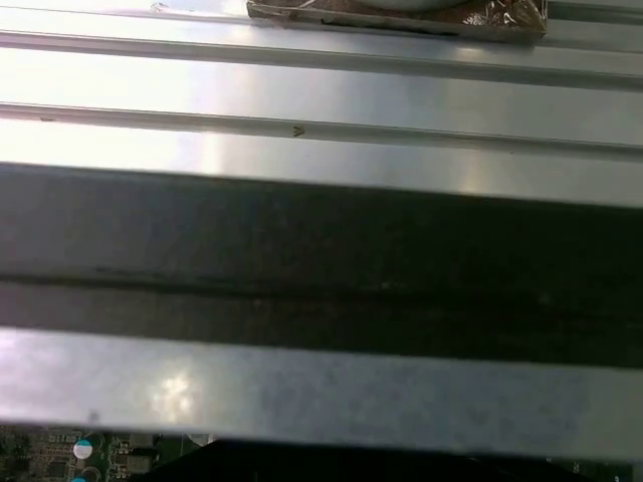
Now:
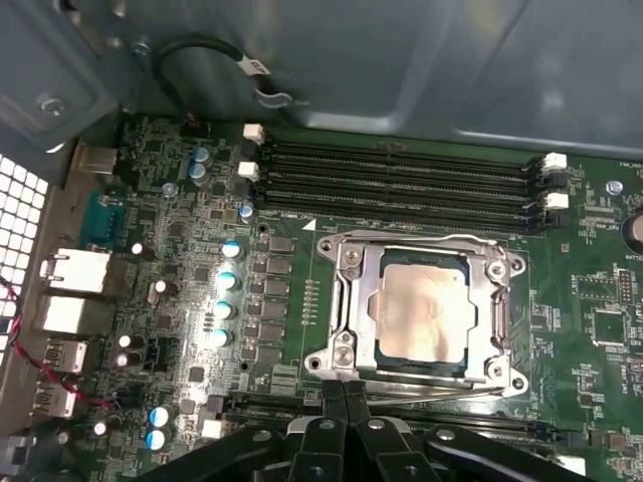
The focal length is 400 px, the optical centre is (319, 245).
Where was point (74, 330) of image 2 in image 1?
out of view
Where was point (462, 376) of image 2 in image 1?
out of view
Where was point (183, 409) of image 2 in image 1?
out of view
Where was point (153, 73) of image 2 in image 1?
out of view
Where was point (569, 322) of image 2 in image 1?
out of view
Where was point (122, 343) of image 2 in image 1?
out of view
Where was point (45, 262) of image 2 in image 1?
out of view
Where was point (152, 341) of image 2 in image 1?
out of view
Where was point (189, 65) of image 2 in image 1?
out of view
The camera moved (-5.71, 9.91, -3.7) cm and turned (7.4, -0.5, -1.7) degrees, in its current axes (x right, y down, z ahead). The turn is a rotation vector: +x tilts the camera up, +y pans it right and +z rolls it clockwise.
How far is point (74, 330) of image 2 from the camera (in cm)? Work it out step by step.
Same point in image 1: out of view, so can't triangulate
Depth ~ 15.9 cm
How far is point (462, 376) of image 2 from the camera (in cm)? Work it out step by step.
Same point in image 1: out of view, so can't triangulate
Depth ~ 17.8 cm
